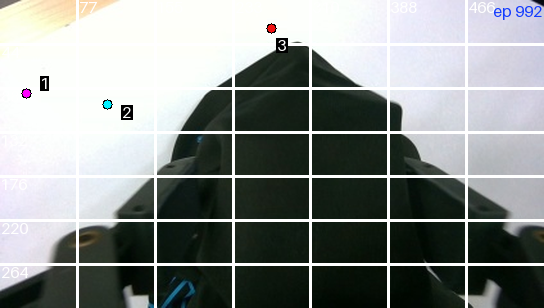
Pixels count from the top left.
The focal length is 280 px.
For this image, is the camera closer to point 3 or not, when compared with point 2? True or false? false
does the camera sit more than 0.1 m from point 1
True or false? true
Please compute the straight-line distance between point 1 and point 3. about 0.230 m
